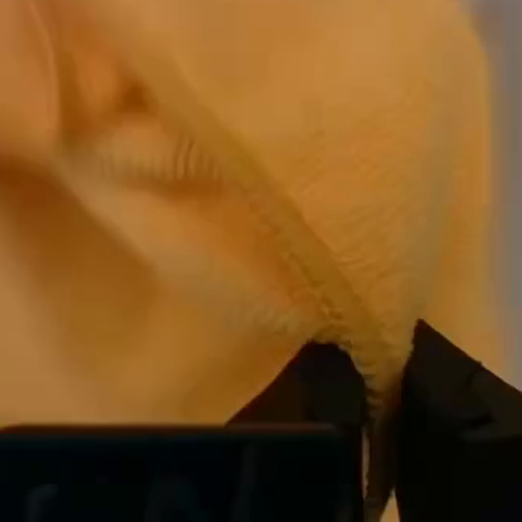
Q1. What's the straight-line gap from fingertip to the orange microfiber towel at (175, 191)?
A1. Roughly 6.3 cm.

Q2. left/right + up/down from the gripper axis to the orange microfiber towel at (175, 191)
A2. 5.0 cm to the left; 2.3 cm up.

